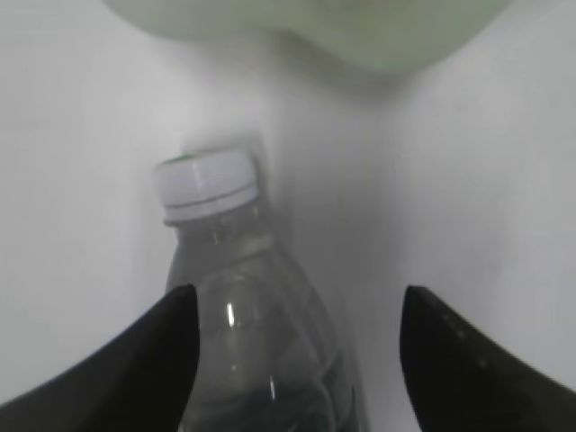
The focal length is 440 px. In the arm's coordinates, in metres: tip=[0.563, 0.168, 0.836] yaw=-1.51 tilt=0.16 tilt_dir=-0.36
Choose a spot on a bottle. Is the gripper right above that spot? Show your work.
Bottle: pixel (273, 301)
Going straight down, the gripper lands at: (285, 250)
Error right in the picture ≈ -0.005 m
Error up in the picture ≈ -0.015 m
Picture right, in the arm's axes = (cos(yaw), sin(yaw)) = (cos(-1.51), sin(-1.51)) = (0.061, -0.998)
Picture up, in the arm's axes = (-sin(yaw), cos(yaw)) = (0.998, 0.061)
Move = error right × picture right + error up × picture up = -0.005 × (0.061, -0.998) + (-0.015) × (0.998, 0.061) = (-0.015, 0.004) m
New position = tip + move = (0.563, 0.168) + (-0.015, 0.004) = (0.548, 0.172) m
Distance to move = √((-0.015)² + 0.004²) = 0.016 m
Lined up (within 0.02 m)? 0.016 < 0.02, so yes
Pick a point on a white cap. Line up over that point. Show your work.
White cap: pixel (204, 184)
Going straight down, the gripper lands at: (285, 250)
Error right in the picture ≈ -0.029 m
Error up in the picture ≈ 0.029 m
Picture right, in the arm's axes = (cos(yaw), sin(yaw)) = (cos(-1.51), sin(-1.51)) = (0.061, -0.998)
Picture up, in the arm's axes = (-sin(yaw), cos(yaw)) = (0.998, 0.061)
Move = error right × picture right + error up × picture up = -0.029 × (0.061, -0.998) + 0.029 × (0.998, 0.061) = (0.027, 0.031) m
New position = tip + move = (0.563, 0.168) + (0.027, 0.031) = (0.590, 0.199) m
Distance to move = √(0.027² + 0.031²) = 0.041 m
Lined up to begin with (within 0.02 m)? 0.041 ≥ 0.02, so no
